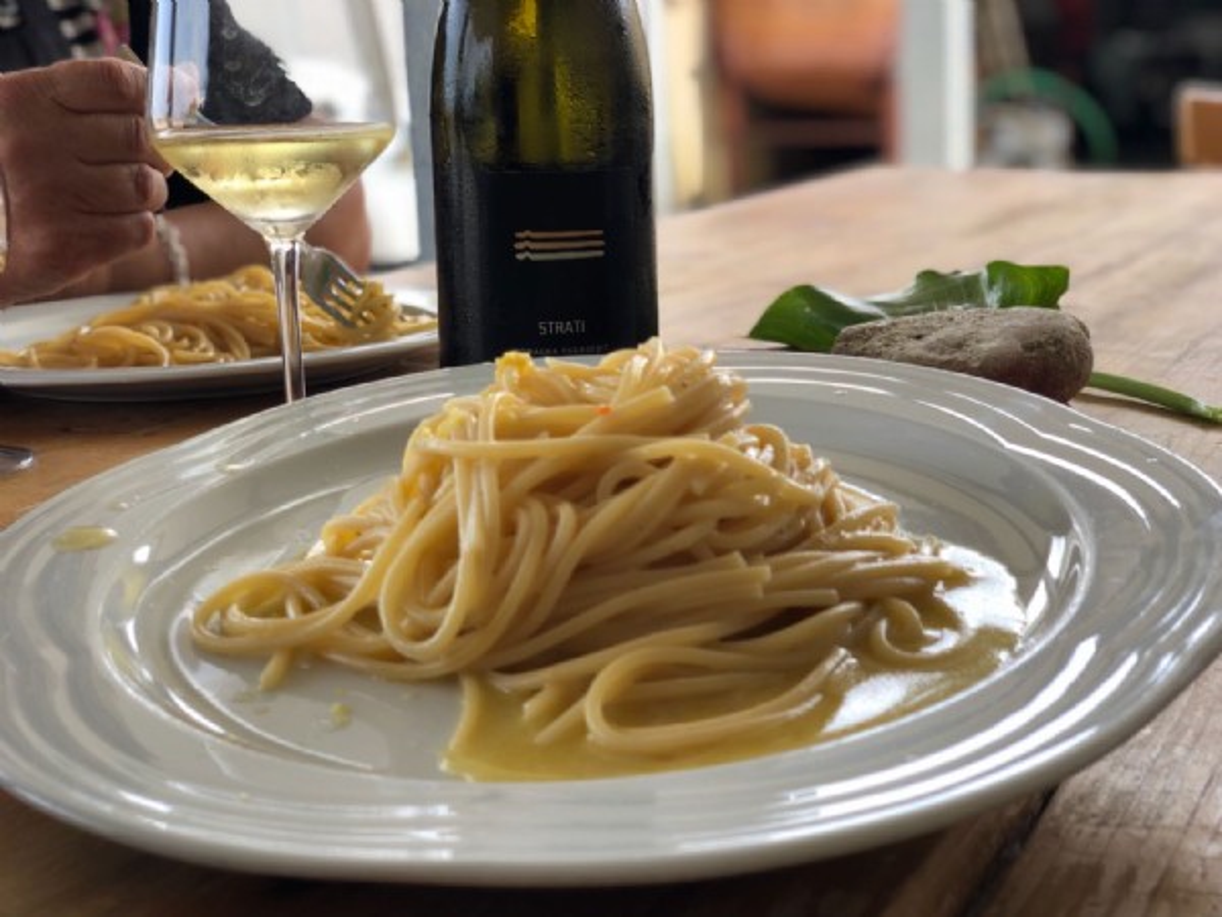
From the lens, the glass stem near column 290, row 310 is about 0.950 m away.
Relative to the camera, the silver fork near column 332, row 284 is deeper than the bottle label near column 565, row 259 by 0.162 m.
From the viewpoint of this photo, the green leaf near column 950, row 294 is 1.073 m away.
